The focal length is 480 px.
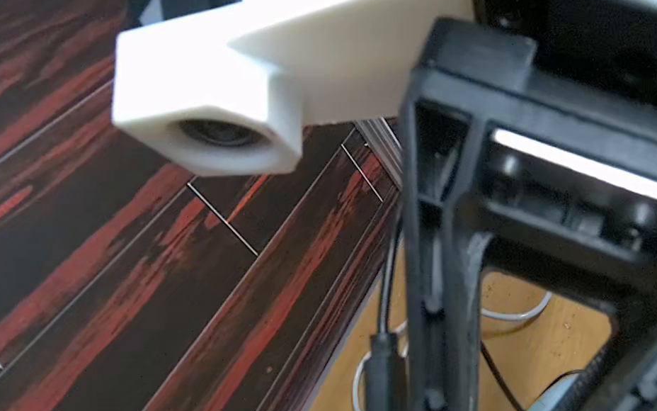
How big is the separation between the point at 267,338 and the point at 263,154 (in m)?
0.528

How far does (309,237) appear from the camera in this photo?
0.700 meters

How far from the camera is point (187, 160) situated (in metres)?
0.138

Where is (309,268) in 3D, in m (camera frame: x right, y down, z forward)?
(-0.020, 0.083, 0.690)

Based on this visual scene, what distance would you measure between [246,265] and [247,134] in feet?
1.693

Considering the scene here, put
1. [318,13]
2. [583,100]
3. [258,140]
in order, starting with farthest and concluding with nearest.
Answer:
[258,140]
[318,13]
[583,100]

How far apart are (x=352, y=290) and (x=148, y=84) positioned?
63.1 cm

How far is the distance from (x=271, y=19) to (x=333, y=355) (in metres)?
0.603

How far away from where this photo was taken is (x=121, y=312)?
0.542m

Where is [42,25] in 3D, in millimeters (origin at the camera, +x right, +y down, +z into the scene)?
(-244, -148, 555)

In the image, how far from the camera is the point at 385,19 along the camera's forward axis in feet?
0.349

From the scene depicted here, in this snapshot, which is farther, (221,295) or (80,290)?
(221,295)

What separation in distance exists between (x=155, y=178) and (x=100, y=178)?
5.0cm

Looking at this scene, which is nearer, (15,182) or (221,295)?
(15,182)

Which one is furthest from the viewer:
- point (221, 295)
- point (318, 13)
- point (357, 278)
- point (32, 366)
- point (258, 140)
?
point (357, 278)

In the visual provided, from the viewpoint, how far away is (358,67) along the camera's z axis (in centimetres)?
11.9

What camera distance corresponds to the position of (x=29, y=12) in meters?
0.551

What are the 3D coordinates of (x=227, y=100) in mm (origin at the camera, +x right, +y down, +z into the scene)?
(-20, -21, 119)

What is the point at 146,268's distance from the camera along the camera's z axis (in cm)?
56.4

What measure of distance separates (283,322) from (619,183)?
2.024ft

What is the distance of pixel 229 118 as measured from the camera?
12.1 centimetres

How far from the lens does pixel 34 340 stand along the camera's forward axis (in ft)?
1.635

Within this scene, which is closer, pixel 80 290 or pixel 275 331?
pixel 80 290
